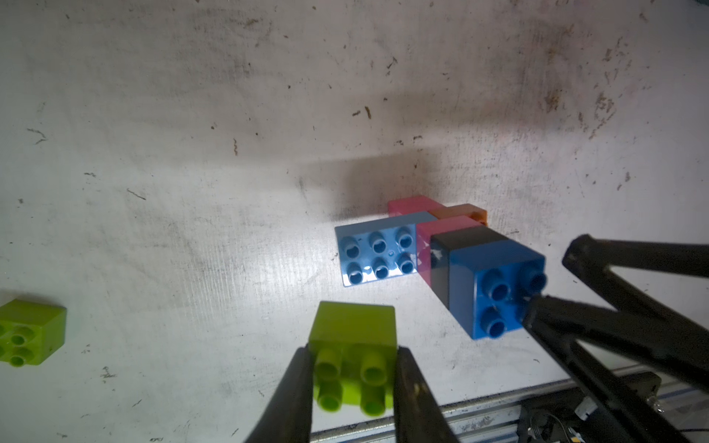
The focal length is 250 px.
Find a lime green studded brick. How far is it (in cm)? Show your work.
Pixel: (353, 333)
Endpoints: (312, 356), (395, 362)
Size in pixels = √((395 - 312)² + (362 - 356)²) = 83 px
True size ≈ 2.9 cm
Depth = focal length × true size / size in pixels = 250 × 2.9 / 83 = 8.7 cm
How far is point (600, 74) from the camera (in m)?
0.201
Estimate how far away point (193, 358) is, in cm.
21.1
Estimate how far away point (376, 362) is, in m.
0.084
